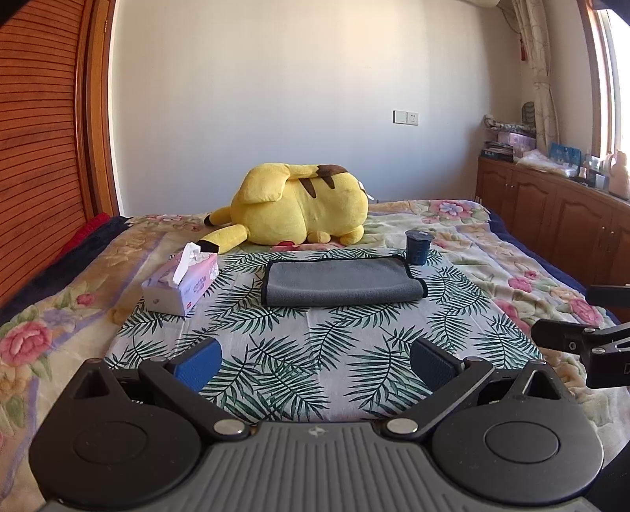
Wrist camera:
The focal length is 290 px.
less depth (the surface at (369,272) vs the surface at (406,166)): The surface at (369,272).
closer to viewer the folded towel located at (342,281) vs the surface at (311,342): The surface at (311,342).
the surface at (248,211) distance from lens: 72.5 centimetres.
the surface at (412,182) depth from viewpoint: 177.4 centimetres.
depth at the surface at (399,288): 49.7 centimetres.
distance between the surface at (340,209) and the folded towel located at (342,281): 29.0 centimetres.
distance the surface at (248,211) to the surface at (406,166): 134.4 centimetres.
